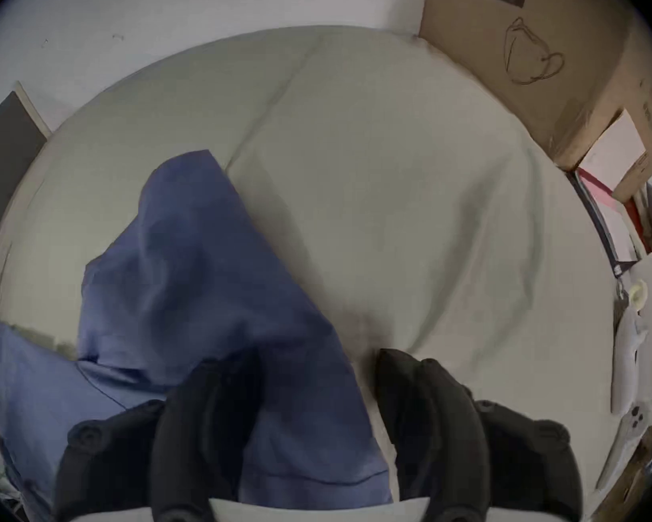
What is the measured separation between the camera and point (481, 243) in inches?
4.88

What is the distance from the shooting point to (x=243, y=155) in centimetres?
14.7

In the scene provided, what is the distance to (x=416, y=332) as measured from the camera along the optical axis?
0.102 m

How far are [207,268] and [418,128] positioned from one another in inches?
7.80

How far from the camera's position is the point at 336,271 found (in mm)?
114

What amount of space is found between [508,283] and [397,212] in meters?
0.086

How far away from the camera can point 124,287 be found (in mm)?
101

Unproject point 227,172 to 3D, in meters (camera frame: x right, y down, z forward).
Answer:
(-0.068, -0.062, 0.140)

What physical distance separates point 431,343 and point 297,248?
84 millimetres

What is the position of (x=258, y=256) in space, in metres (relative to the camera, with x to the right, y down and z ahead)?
(-0.034, -0.003, 0.112)

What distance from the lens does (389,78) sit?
21.6 centimetres

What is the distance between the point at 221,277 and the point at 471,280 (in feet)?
0.450

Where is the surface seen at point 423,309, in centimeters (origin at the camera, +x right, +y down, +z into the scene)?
(4.9, 2.4, 10.7)

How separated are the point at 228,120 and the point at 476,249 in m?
0.222

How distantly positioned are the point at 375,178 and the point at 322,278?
7.7 cm

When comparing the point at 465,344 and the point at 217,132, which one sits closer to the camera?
the point at 465,344

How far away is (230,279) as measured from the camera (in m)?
0.107

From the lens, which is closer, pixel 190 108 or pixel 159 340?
pixel 159 340

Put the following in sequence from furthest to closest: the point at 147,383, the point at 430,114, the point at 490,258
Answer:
1. the point at 430,114
2. the point at 490,258
3. the point at 147,383

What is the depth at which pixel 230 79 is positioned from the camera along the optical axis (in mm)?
213

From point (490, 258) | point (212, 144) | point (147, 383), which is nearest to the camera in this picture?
point (147, 383)

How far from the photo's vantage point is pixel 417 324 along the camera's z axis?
104 mm

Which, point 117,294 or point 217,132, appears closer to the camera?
point 117,294
